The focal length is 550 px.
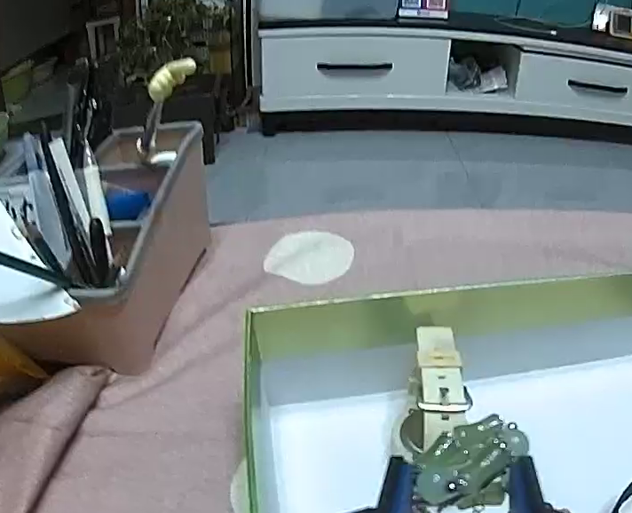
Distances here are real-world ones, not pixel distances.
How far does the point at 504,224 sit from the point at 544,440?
0.767 feet

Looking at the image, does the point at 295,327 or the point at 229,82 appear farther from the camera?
the point at 229,82

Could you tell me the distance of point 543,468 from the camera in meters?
0.255

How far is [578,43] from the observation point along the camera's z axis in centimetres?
158.1

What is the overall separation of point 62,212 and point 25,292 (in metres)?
0.063

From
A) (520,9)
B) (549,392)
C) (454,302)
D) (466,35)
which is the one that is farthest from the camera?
(520,9)

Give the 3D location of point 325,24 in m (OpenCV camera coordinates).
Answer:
(-0.005, -0.724, 1.606)

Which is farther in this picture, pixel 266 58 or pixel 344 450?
pixel 266 58

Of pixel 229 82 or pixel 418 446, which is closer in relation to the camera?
pixel 418 446

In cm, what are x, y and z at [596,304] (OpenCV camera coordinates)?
(16.3, 2.6, 28.8)

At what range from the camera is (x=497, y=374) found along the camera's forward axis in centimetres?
31.1

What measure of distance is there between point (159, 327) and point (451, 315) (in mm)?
201

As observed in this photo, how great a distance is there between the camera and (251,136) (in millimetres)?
1859

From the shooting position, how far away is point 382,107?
1.749m

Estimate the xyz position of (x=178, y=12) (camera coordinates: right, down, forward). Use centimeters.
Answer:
(-49.5, -80.8, 166.3)

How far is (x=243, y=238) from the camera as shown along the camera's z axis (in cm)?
46.3

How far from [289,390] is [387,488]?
200mm

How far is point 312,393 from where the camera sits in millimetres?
303

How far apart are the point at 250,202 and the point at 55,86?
2.118 m

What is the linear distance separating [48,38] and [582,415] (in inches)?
138.99

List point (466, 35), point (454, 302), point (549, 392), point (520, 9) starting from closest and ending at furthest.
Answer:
1. point (454, 302)
2. point (549, 392)
3. point (466, 35)
4. point (520, 9)

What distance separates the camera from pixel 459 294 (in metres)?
0.274

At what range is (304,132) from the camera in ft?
6.069
